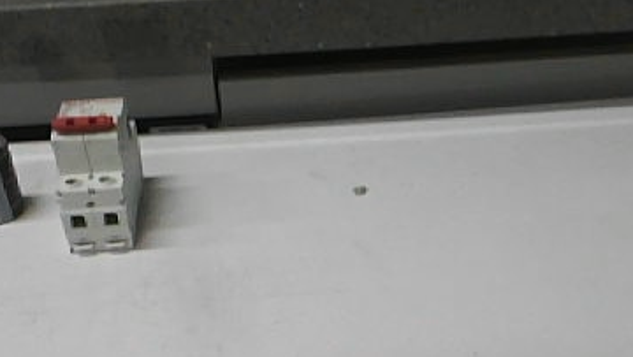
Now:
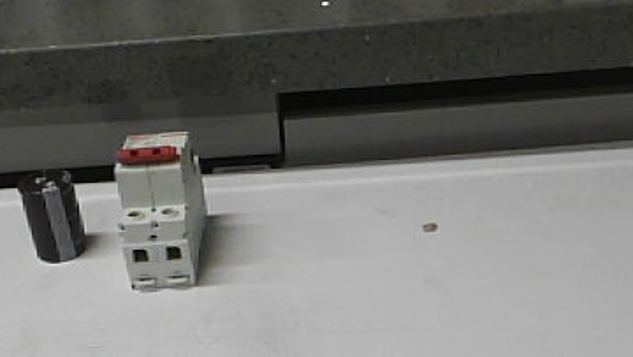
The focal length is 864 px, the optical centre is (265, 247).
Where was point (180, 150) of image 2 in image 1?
[116, 119]
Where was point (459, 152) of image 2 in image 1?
[390, 114]
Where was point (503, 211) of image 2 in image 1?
[430, 175]
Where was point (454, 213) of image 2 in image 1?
[384, 176]
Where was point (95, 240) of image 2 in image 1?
[32, 201]
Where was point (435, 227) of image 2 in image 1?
[365, 190]
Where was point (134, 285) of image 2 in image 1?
[72, 250]
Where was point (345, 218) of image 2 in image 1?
[279, 182]
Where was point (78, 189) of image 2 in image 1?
[13, 150]
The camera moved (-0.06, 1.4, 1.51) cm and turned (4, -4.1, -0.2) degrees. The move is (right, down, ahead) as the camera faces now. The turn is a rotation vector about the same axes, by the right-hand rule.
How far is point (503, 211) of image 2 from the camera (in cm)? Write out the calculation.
In image 1: (430, 175)
Lens distortion: small
With the camera's turn undone = (430, 175) rotated by (-4, 4.1, 0.2) degrees = (495, 236)
Parallax in y = 236 - 211 = 25 px
Pixels from centre = 236 - 247 = -11 px
Depth = (focal length × move down - pixels from centre × move ahead) / parallax = (864 × 1.4 - (-11) × 1.51) / 25 = (1209.6 - (-16.61)) / 25 = 1226.21 / 25 = 49.0 cm
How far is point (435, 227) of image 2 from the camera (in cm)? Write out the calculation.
In image 1: (365, 190)
Lens distortion: small
With the camera's turn undone = (365, 190) rotated by (-4, 4.1, 0.2) degrees = (428, 251)
Parallax in y = 251 - 227 = 24 px
Pixels from centre = 251 - 247 = 4 px
Depth = (focal length × move down - pixels from centre × move ahead) / parallax = (864 × 1.4 - 4 × 1.51) / 24 = (1209.6 - 6.04) / 24 = 1203.56 / 24 = 50.1 cm
